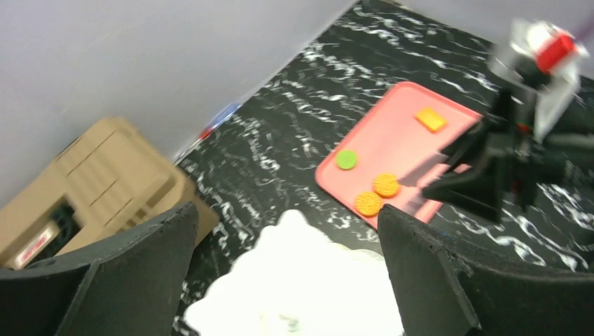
### Is 9 inches more than the distance from the fingertips to the round yellow biscuit at pixel (368, 202)?
A. Yes
B. No
B

### Check: the tan case at pixel (110, 180) lies to the left of the end effector?
A. No
B. Yes
B

### Advance the TCP 3 inches along its approach direction: would it remain short of the tan case at pixel (110, 180)?
A. No
B. Yes
B

